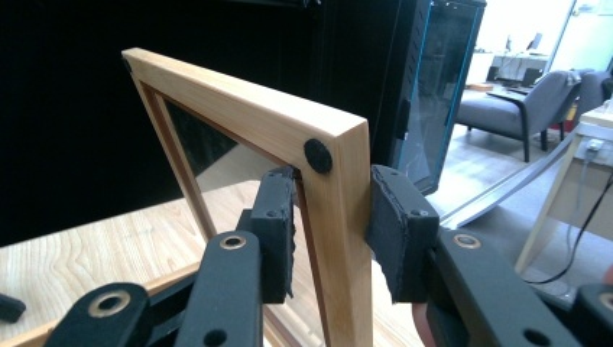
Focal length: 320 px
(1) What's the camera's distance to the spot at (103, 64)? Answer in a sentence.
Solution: The camera is separated from the spot at (103, 64) by 40.2 inches.
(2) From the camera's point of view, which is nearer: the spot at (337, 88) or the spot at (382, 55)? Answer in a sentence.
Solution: Of the spot at (337, 88) and the spot at (382, 55), the camera is closer to the spot at (382, 55).
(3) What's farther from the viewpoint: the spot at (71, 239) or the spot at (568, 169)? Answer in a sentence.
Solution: Comparing the spot at (71, 239) with the spot at (568, 169), the object at greater depth is the spot at (568, 169).
